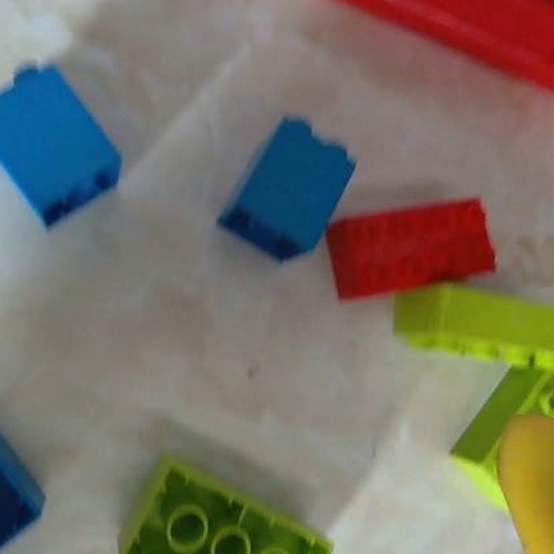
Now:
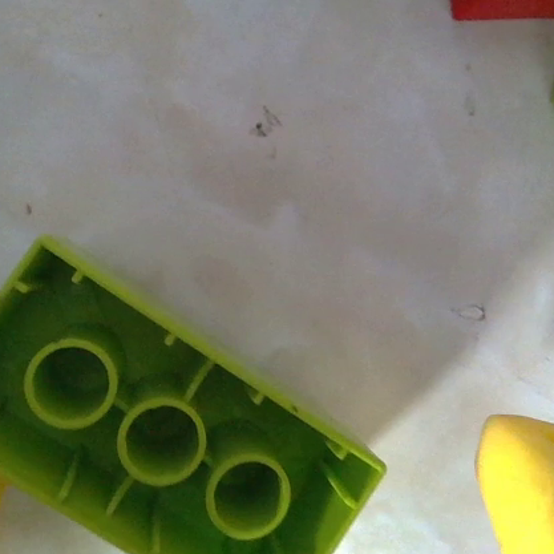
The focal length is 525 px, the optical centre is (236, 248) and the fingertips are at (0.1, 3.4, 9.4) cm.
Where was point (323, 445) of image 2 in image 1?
[303, 539]
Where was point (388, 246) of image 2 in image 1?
[321, 424]
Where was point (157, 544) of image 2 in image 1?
out of view
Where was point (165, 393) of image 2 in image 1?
[230, 527]
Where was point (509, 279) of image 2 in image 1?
[386, 430]
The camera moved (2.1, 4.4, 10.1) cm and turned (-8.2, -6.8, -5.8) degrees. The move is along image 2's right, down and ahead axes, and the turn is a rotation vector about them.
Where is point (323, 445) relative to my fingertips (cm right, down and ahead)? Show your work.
In image 1: (303, 539)
Lens distortion: small, but the parallax is too slight for a reliable depth
Depth ≈ 9.4 cm
Right of the camera = (x − centre x) × depth ÷ focal length = (323 − 236) × 9.4 ÷ 525 = 1.6 cm
Down from the camera = (y − centre y) × depth ÷ focal length = (445 − 248) × 9.4 ÷ 525 = 3.5 cm
Offset = (right, down, depth) − fingertips = (1.6, 3.5, 9.4) − (0.1, 3.4, 9.4) = (1.5, 0.1, 0.0) cm
Between the fingers? yes
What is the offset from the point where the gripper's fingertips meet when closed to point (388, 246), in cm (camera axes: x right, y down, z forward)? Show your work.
In image 1: (321, 424)
Lens distortion: small
With the camera's turn undone = (321, 424) rotated by (8.2, 6.8, 5.8) degrees = (368, 358)
Disparity in y = 358 − 246 = 112 px
Pixels from centre = 358 − 248 = 110 px
Depth = (focal length × move down − pixels from centre × move ahead) ÷ disparity = (525 × 4.4 − 110 × 10.1) ÷ 112 = (2310 − 1111) ÷ 112 = 1199 ÷ 112 = 10.7 cm
Right of the camera = (x − centre x) × depth ÷ focal length = (388 − 236) × 10.7 ÷ 525 = 3.1 cm
Down from the camera = (y − centre y) × depth ÷ focal length = (246 − 248) × 10.7 ÷ 525 = 0.0 cm
Offset = (right, down, depth) − fingertips = (3.1, 0.0, 10.7) − (0.1, 3.4, 9.4) = (3.0, -3.4, 1.3) cm
Between the fingers? no
